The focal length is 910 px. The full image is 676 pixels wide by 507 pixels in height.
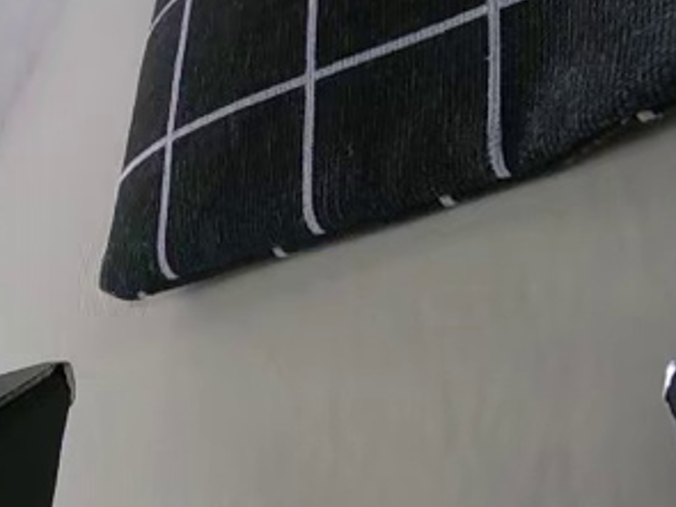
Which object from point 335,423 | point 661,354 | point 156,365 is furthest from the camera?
point 156,365

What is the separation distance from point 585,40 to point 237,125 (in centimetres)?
7.2

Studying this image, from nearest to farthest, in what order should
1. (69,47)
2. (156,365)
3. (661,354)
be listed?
(661,354) < (156,365) < (69,47)

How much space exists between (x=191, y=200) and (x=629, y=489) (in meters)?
0.102

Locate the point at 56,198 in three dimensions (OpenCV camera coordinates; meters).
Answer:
(-0.074, -0.014, 0.238)

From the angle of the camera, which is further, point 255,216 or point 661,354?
point 255,216

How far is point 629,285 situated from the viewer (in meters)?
0.126

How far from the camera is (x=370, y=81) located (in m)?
0.161

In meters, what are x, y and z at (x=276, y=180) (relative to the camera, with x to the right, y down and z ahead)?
(-0.011, -0.013, 0.169)

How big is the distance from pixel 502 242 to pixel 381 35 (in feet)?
0.146

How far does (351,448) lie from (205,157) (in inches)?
2.74

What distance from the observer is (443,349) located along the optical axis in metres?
0.142

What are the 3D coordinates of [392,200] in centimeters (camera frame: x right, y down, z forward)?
(0.9, -0.8, 15.3)

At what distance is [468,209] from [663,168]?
32 mm

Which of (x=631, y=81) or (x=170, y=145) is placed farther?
(x=170, y=145)

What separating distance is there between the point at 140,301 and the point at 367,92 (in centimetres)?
7.0

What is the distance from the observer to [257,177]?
17.2cm

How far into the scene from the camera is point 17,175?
0.260m

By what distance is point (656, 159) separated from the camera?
0.433 feet

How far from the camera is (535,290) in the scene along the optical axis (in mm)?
136

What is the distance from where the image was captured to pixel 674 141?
131 mm

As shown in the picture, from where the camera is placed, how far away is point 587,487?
0.388ft

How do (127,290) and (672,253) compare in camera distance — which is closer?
(672,253)
